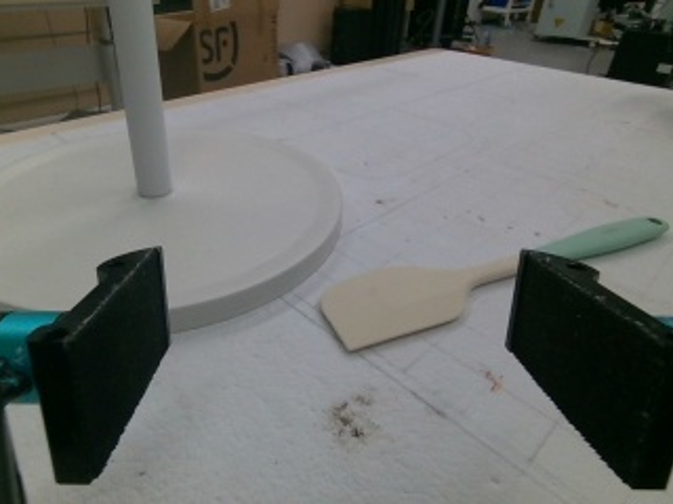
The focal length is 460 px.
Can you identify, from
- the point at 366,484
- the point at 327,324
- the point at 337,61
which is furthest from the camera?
the point at 337,61

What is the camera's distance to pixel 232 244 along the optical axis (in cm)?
21.1

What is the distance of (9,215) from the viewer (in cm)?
21.7

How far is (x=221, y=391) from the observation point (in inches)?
6.00

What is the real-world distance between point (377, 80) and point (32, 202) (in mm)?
416

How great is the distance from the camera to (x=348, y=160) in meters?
0.333

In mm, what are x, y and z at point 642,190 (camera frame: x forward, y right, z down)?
(325, 204, -42)

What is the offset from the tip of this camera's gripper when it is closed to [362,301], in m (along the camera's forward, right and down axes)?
(0.086, 0.012, 0.014)

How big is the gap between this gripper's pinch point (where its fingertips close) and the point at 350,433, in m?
0.059

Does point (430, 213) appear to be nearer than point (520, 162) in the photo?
Yes

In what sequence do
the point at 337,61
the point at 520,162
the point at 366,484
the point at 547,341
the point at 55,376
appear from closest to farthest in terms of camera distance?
the point at 55,376, the point at 547,341, the point at 366,484, the point at 520,162, the point at 337,61

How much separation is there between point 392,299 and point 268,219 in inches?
3.02

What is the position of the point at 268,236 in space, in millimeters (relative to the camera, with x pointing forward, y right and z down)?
(221, -34, -8)

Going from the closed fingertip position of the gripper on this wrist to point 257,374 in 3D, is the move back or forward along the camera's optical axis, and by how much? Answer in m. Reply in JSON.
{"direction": "forward", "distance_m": 0.047}

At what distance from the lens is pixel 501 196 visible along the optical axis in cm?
30.1

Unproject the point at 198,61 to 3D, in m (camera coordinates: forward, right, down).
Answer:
(1.628, -0.505, -0.697)

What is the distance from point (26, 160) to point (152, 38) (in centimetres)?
13.3

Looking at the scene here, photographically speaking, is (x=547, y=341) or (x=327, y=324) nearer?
(x=547, y=341)

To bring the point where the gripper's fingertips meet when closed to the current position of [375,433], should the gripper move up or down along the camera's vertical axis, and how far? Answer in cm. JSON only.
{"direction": "down", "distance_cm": 5.0}

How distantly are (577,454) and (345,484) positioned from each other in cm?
7.4

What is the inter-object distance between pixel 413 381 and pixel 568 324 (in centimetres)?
8.5

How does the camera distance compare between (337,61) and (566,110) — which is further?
(337,61)

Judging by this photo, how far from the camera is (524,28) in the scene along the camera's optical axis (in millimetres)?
4521

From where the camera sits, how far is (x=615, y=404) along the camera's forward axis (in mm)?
77

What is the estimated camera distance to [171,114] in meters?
0.397

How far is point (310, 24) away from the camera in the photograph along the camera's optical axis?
9.783 feet

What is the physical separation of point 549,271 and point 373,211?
18.0cm
